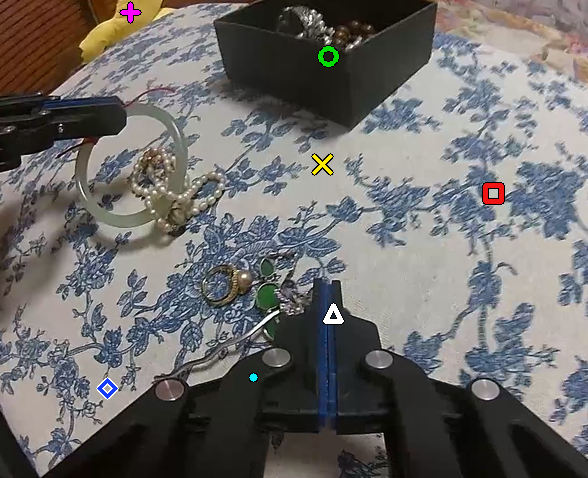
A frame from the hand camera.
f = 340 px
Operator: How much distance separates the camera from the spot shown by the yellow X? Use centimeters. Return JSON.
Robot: {"result_cm": 19.6}
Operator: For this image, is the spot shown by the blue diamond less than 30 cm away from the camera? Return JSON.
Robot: {"result": true}
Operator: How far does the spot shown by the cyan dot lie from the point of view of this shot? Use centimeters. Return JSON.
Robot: {"result_cm": 7.6}
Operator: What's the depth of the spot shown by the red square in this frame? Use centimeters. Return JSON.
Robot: {"result_cm": 16.8}
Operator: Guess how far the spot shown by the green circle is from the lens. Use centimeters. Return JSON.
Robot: {"result_cm": 17.2}
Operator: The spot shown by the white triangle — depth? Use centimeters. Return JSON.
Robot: {"result_cm": 10.1}
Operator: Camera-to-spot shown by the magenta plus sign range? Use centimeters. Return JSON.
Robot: {"result_cm": 51.9}
